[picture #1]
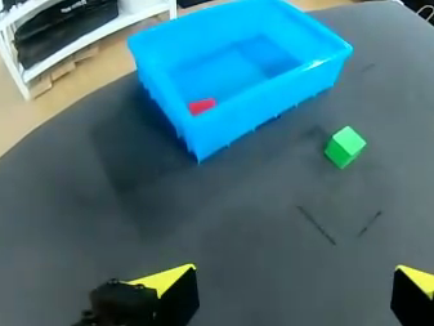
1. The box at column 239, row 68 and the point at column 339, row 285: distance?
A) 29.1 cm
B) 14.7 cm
A
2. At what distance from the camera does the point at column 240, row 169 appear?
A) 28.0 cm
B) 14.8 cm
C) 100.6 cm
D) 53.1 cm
A
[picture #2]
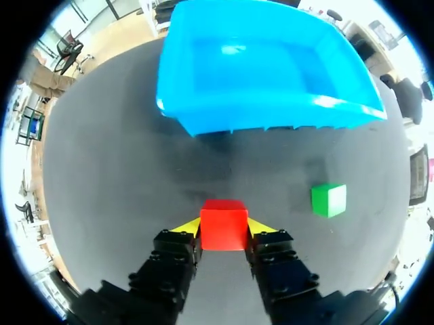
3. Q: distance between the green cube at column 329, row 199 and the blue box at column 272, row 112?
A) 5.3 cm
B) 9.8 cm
B
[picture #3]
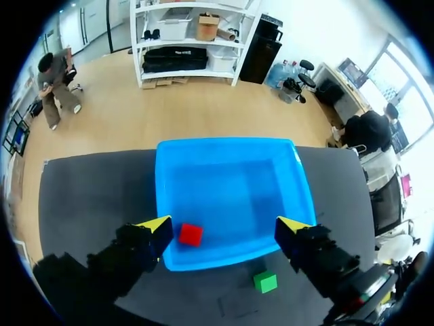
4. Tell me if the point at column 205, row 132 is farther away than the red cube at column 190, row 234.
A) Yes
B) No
A
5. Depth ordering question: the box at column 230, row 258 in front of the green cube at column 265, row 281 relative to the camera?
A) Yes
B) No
A
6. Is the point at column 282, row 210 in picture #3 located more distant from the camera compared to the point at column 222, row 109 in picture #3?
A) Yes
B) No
B
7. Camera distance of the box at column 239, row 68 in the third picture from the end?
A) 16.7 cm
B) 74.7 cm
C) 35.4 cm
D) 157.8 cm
C
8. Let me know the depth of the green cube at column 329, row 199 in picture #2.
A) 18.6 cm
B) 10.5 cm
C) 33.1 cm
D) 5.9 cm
B
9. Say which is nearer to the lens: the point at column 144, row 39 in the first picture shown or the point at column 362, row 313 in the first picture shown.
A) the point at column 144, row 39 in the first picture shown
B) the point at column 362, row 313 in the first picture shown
B
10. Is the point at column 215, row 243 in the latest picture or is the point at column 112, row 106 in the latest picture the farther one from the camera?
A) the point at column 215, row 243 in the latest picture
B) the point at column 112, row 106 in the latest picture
B
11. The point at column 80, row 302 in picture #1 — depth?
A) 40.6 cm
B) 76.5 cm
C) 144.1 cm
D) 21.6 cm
D
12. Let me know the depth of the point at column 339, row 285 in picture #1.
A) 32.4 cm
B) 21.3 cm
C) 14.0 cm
B
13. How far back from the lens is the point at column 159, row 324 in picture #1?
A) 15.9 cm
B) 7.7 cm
B
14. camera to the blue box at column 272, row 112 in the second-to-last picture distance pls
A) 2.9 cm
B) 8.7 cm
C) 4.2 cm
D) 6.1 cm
B
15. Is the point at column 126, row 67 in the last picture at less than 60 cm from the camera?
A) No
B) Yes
A
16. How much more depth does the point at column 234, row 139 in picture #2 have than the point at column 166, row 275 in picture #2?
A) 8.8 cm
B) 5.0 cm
A
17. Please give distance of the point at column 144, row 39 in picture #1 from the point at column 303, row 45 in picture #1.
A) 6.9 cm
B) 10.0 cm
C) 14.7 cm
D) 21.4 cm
D
